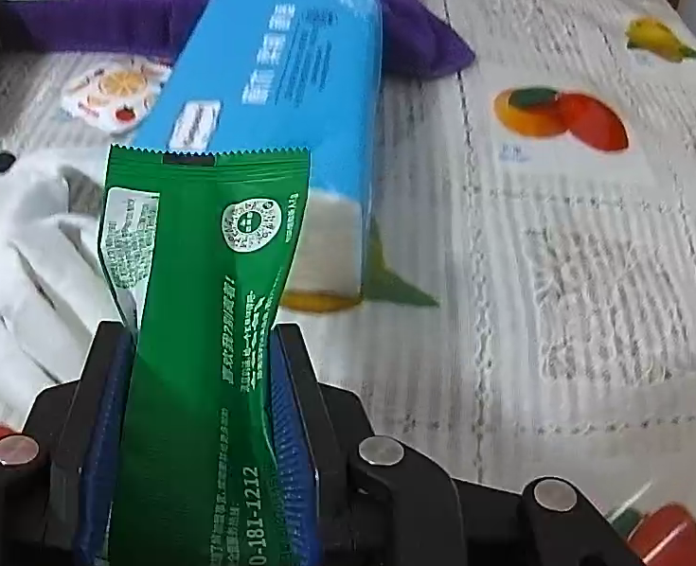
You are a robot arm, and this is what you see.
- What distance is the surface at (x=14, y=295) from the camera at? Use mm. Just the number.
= 176
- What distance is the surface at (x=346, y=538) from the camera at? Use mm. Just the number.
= 75
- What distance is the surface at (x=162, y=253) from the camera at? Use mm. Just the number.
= 124
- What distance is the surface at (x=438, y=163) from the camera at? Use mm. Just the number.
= 279
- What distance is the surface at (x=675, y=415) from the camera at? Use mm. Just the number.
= 204
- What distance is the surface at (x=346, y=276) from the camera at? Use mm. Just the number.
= 220
